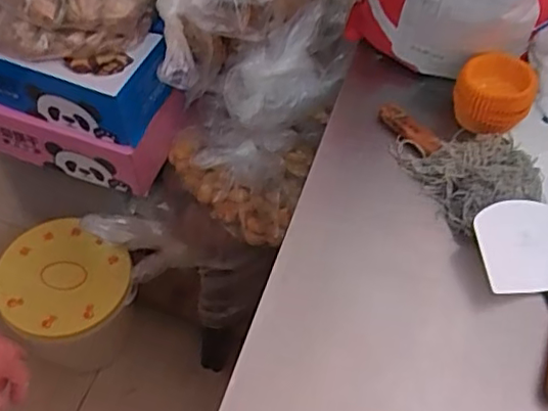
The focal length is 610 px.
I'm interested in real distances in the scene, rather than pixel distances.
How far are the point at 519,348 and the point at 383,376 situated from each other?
133 mm

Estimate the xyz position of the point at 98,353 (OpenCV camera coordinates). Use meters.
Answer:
(-0.397, 0.334, 1.377)

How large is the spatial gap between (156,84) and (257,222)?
0.282 m

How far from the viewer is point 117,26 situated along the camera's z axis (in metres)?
0.888

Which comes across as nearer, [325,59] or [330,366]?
[330,366]

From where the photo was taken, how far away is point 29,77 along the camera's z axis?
0.907m

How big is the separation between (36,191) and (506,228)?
3.748ft

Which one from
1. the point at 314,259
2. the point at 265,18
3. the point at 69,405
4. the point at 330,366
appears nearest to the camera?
the point at 330,366

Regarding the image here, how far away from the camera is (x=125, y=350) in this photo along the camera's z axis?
4.478 ft

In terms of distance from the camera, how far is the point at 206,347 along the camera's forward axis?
51.53 inches

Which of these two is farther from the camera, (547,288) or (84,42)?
(84,42)

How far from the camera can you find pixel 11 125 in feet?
3.322

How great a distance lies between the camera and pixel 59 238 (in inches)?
48.63

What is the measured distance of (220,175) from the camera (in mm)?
1026

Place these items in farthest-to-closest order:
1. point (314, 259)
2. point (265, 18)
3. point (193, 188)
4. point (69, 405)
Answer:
1. point (69, 405)
2. point (193, 188)
3. point (265, 18)
4. point (314, 259)

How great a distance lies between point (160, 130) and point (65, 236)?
0.322 meters

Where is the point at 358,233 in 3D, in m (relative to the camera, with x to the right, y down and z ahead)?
(0.090, 0.030, 0.661)

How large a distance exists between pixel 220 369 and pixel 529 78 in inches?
35.24

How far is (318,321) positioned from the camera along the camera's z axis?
61.1 centimetres

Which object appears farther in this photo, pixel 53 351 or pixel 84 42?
pixel 53 351

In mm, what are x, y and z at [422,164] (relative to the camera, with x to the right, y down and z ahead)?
(166, -46, 691)

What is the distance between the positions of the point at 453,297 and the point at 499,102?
21.6cm

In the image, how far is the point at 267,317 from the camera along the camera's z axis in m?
0.600
